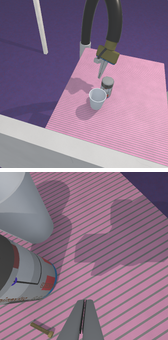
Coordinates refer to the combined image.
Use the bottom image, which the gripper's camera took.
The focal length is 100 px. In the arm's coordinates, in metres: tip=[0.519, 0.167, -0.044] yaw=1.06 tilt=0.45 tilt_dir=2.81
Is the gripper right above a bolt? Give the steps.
Bolt: pixel (42, 329)
Spot straight below the gripper: (90, 298)
Gap right in the image ~ -0.068 m
Gap up in the image ~ -0.038 m
Image right, in the arm's axes = (cos(yaw), sin(yaw)) = (cos(1.06), sin(1.06)) = (0.489, 0.872)
Image up, in the arm's axes = (-sin(yaw), cos(yaw)) = (-0.872, 0.489)
Move = gap right * image right + gap up * image up = -0.068 * (0.489, 0.872) + (-0.038) * (-0.872, 0.489) = (0.000, -0.078) m
Goal = tip + move = (0.519, 0.167) + (0.000, -0.078) = (0.519, 0.089) m
Distance to move = sqrt(0.000**2 + (-0.078)**2) = 0.078 m
Lined up (within 0.02 m)? 0.078 >= 0.02, so no
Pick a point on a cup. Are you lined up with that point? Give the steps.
Cup: pixel (14, 209)
Spot straight below the gripper: (90, 298)
Gap right in the image ~ -0.070 m
Gap up in the image ~ 0.098 m
Image right, in the arm's axes = (cos(yaw), sin(yaw)) = (cos(1.06), sin(1.06)) = (0.489, 0.872)
Image up, in the arm's axes = (-sin(yaw), cos(yaw)) = (-0.872, 0.489)
Move = gap right * image right + gap up * image up = -0.070 * (0.489, 0.872) + 0.098 * (-0.872, 0.489) = (-0.120, -0.013) m
Goal = tip + move = (0.519, 0.167) + (-0.120, -0.013) = (0.399, 0.154) m
Distance to move = sqrt((-0.120)**2 + (-0.013)**2) = 0.121 m
Lined up (within 0.02 m)? 0.121 >= 0.02, so no
